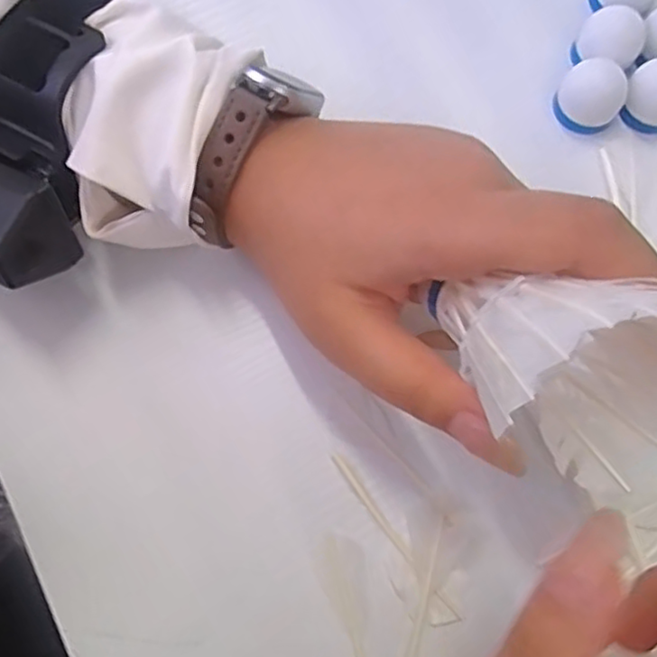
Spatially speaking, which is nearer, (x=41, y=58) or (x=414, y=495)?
(x=41, y=58)

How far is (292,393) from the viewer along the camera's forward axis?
0.251 meters

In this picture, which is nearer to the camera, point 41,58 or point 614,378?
point 614,378

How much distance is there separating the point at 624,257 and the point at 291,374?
0.130m

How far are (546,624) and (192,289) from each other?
0.551 ft

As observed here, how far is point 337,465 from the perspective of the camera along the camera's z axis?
0.243m

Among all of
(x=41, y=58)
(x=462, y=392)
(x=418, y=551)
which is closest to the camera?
(x=462, y=392)

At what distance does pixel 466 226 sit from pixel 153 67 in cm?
11.4

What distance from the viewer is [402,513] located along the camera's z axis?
9.33 inches

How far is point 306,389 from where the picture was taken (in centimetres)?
25.1

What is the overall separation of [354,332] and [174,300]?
0.298ft

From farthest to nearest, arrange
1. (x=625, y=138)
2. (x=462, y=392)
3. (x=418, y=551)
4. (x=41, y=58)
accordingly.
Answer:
(x=625, y=138) > (x=418, y=551) > (x=41, y=58) > (x=462, y=392)

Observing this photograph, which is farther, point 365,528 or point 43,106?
point 365,528

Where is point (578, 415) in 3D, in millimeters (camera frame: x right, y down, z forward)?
(71, 25, 188)

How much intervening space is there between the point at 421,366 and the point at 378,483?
0.069 m

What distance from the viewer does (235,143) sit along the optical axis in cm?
21.1

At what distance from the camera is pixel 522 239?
168mm

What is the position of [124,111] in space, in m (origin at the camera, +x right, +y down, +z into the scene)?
(-0.065, -0.069, 0.210)

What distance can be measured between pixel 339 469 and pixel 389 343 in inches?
2.76

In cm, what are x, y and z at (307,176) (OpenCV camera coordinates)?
(-0.7, -4.8, 20.8)

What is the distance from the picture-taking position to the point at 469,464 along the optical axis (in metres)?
0.237

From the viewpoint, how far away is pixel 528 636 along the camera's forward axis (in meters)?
0.152

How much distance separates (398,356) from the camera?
191 mm
